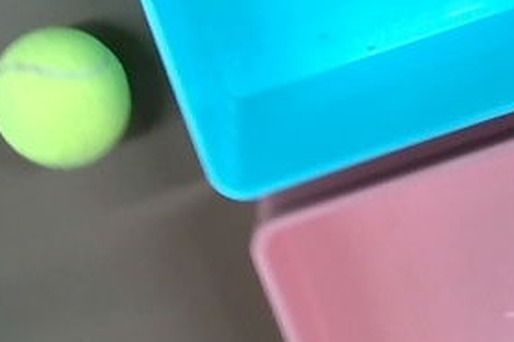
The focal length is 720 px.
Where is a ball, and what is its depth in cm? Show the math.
Position in the image: (58, 84)
Edges: (60, 28), (60, 167)
Size in pixels = 167 - 28 = 139 px
Actual size ≈ 6.7 cm
Distance from the camera = focal length · actual size / size in pixels = 720 · 6.7 / 139 = 34.7 cm
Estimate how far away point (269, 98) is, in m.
0.376
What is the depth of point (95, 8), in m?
0.373
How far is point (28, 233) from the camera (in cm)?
42.1
